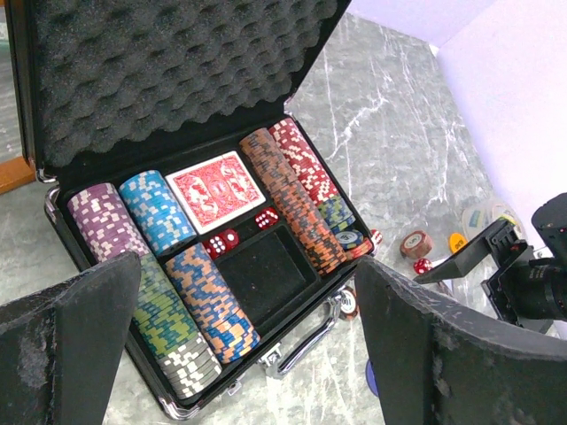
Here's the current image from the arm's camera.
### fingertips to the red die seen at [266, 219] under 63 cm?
yes

